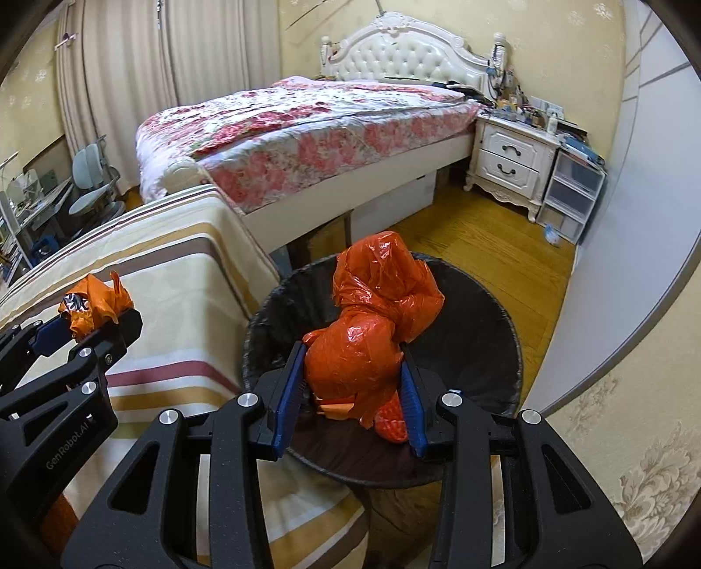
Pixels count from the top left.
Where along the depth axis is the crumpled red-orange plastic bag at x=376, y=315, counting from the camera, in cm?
It's 10.3cm away.
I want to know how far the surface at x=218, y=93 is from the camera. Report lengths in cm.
Approximately 204.7cm.
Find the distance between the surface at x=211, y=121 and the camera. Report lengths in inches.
31.4in.
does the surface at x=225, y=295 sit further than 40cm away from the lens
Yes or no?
no
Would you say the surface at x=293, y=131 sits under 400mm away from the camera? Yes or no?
no
